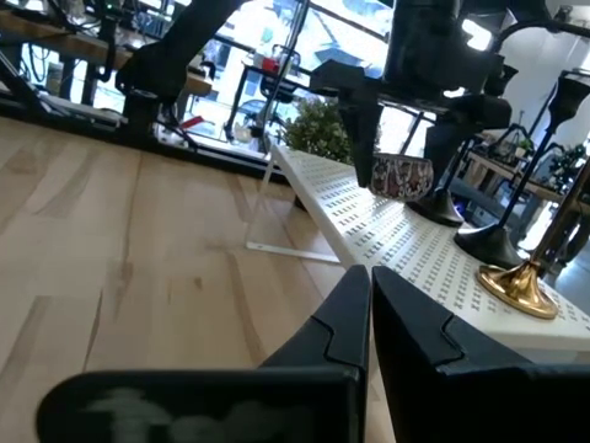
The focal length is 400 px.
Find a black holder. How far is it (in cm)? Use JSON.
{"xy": [484, 241], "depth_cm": 36.9}
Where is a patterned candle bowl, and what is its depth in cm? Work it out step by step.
Pixel: (403, 174)
Endpoints: (372, 173), (432, 183)
Size in the image = √((432 − 372)² + (183 − 173)²) = 61 px
Real size ≈ 5.0 cm
Depth = focal length × real size / size in the image = 400 × 5.0 / 61 = 32.8 cm
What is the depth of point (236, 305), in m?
0.392
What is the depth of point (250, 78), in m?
3.177
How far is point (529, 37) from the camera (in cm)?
356.9
